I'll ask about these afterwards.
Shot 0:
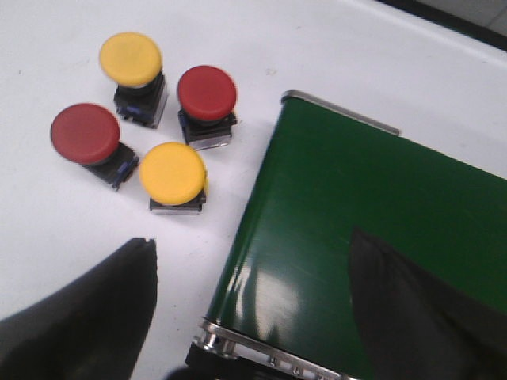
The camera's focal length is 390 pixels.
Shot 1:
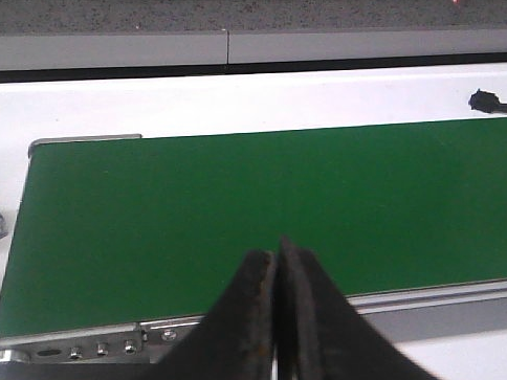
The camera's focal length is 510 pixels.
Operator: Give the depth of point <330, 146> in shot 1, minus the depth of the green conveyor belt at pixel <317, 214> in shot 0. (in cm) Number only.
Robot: 15.4
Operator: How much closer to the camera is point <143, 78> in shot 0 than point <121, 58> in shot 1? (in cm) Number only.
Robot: 29.1
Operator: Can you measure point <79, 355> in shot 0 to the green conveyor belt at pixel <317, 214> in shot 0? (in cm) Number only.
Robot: 18.1
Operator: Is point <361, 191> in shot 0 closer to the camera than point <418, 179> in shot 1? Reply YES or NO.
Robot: YES
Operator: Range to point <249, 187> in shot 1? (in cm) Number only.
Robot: 36.3
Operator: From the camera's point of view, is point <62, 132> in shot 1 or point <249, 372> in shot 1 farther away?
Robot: point <62, 132> in shot 1
